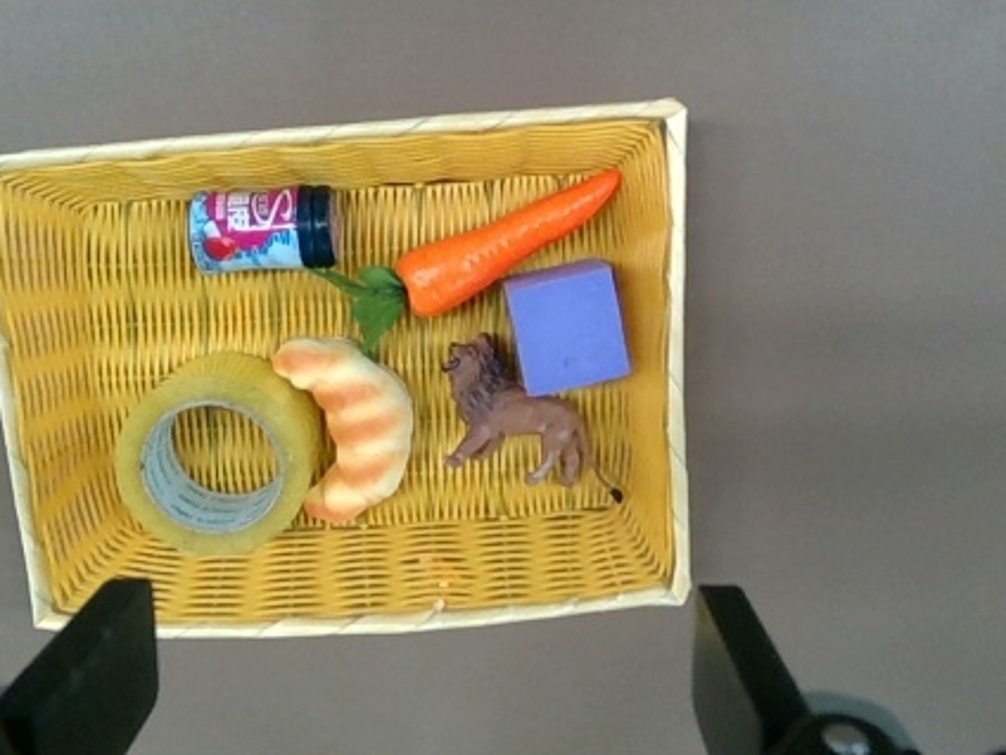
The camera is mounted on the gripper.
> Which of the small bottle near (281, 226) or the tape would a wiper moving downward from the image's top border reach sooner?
the small bottle
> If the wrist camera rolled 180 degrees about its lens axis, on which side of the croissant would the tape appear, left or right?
right
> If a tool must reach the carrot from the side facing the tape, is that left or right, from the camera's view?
left
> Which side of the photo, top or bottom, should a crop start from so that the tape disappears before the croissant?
bottom
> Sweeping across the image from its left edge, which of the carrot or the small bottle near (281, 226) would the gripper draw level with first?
the small bottle
